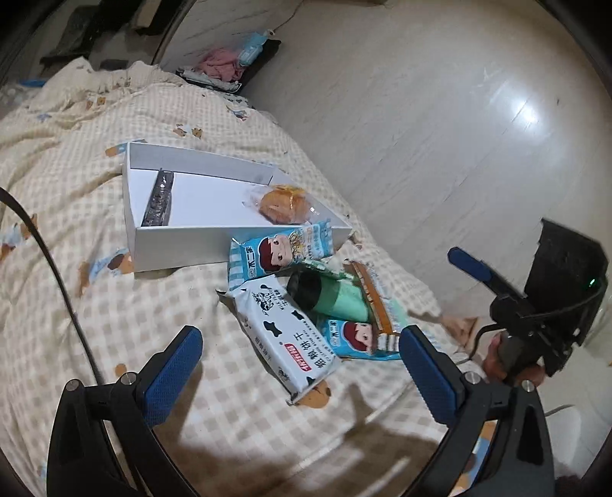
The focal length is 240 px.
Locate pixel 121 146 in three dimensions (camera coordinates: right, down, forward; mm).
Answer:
(-272, -174, 250)

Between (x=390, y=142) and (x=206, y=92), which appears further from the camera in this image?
(x=390, y=142)

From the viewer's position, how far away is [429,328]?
241mm

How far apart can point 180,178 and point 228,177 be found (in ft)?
0.301

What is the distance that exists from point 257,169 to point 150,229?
293 mm

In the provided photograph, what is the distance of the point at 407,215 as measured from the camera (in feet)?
2.612

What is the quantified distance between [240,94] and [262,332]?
1.916 m

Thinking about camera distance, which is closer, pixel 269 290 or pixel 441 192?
pixel 269 290

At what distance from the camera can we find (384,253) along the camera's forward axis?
351 millimetres

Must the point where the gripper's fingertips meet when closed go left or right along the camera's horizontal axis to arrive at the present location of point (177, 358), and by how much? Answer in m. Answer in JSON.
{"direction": "left", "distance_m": 0.049}

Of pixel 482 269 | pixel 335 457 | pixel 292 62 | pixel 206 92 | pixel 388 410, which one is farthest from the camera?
pixel 292 62

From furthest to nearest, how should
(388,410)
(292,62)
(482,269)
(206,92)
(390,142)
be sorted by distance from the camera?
1. (292,62)
2. (390,142)
3. (206,92)
4. (482,269)
5. (388,410)

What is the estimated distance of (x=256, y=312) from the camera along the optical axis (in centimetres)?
15.3

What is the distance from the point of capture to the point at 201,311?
14.2 cm

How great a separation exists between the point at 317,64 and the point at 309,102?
271 mm

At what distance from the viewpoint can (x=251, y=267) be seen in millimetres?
180

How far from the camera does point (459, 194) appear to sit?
0.657 metres

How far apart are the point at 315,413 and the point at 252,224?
0.699ft

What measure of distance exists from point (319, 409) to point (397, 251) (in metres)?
0.804

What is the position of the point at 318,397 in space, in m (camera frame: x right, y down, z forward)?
(0.012, 0.090, 0.136)

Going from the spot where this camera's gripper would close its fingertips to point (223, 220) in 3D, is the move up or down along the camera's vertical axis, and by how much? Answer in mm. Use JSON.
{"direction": "up", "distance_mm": 80}

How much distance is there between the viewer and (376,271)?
29.7 centimetres

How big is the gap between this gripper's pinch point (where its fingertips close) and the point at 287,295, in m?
0.052

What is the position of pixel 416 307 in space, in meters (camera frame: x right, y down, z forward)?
(0.149, 0.059, 0.272)

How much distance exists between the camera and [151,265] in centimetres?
14.4

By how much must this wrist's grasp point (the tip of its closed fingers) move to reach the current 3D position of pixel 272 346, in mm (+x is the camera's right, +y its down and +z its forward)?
(-17, 19, 10)

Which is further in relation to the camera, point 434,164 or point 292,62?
point 292,62
